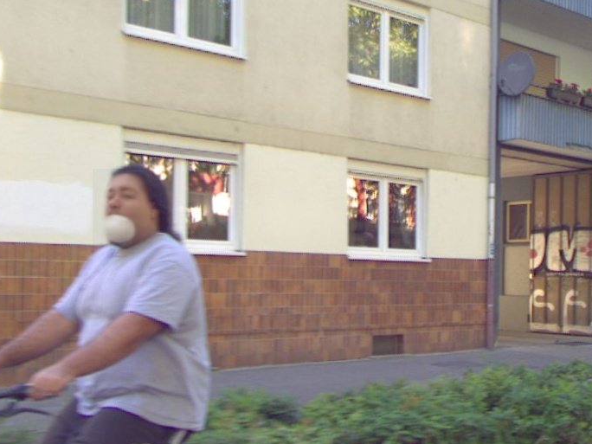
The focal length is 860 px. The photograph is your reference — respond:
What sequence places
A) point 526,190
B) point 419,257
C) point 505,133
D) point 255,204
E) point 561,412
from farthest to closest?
1. point 526,190
2. point 505,133
3. point 419,257
4. point 255,204
5. point 561,412

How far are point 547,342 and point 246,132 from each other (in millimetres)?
7741

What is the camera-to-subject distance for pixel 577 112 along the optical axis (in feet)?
56.2

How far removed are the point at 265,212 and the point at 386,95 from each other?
3.23 meters

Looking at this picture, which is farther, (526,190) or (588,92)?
(526,190)

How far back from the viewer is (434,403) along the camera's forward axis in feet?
25.1

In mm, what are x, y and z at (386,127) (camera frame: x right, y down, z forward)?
(1536, -1521, 14486)

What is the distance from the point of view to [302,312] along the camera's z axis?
13172mm

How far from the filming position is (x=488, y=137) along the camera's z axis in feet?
53.1

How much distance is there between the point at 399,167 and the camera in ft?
48.4

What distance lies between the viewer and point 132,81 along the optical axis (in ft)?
37.8

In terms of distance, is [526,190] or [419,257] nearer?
[419,257]

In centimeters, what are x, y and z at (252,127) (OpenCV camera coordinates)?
(-62, -132, 1270)

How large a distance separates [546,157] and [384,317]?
678 centimetres

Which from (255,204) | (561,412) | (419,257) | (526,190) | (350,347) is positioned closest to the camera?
(561,412)

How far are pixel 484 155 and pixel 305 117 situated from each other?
14.3 feet

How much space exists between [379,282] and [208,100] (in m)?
4.21

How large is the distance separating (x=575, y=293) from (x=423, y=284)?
6.59 metres

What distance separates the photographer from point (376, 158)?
14388mm

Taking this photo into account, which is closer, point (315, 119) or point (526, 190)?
point (315, 119)

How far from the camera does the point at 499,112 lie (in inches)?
643

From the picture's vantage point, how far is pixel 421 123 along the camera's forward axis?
14981 mm

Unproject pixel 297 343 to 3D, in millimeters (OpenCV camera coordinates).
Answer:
(37, 1791, 13094)
